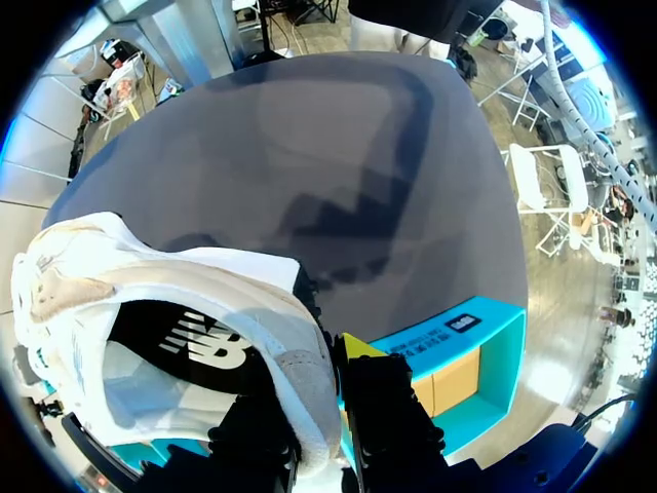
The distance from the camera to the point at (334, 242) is 361 mm.
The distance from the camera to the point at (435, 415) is 377 mm.
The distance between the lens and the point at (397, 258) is 372 mm.
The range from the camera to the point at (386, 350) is 320 mm.
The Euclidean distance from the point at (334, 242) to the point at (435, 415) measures 500 mm.
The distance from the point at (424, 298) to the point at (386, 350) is 129 mm.
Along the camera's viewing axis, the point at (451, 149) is 386 mm out.
